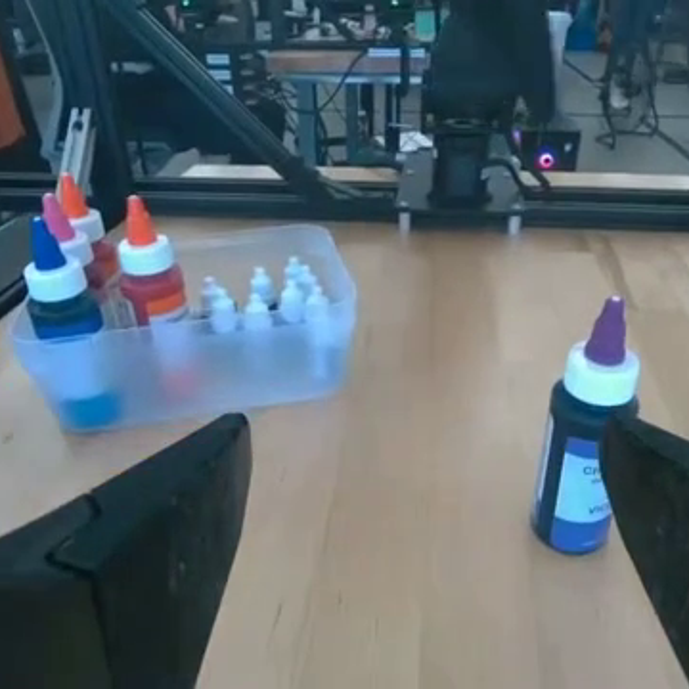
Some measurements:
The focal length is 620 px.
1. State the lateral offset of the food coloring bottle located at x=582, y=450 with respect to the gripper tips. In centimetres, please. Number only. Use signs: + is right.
7.1
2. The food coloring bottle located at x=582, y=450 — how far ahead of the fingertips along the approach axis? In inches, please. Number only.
4.8
